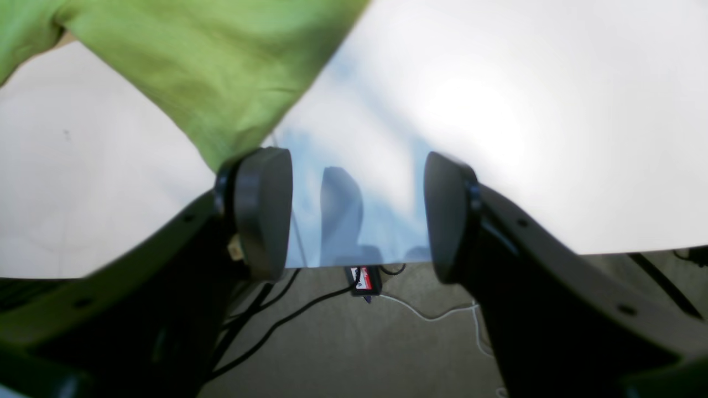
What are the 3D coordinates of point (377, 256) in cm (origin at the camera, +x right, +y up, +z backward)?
(1.3, -3.1, -16.7)

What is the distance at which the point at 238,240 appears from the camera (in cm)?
8.5

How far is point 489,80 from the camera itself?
0.13 metres

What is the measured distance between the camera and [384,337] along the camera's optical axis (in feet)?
2.99

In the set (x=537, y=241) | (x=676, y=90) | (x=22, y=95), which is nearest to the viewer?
(x=537, y=241)

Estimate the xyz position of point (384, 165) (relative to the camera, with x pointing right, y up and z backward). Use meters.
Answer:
(0.015, 0.017, -0.152)

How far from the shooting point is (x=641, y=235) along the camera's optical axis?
137 mm

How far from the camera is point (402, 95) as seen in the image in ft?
0.46

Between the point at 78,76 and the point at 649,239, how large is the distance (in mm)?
313

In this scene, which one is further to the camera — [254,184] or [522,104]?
[522,104]

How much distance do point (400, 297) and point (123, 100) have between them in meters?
0.80

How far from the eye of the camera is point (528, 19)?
4.81 inches

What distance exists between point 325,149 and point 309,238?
52 millimetres

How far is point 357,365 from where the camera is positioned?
96.2 centimetres

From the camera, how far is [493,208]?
0.08 m

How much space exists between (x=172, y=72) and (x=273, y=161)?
0.10m

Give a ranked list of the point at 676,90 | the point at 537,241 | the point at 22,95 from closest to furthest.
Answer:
1. the point at 537,241
2. the point at 676,90
3. the point at 22,95

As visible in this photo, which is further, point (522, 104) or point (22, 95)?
point (22, 95)

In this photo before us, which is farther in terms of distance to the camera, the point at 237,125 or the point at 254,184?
the point at 237,125

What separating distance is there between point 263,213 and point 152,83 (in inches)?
4.88

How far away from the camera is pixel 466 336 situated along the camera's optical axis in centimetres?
84.4

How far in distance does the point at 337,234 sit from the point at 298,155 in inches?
1.90

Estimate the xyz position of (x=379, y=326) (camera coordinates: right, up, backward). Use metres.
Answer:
(0.075, -0.378, -0.901)
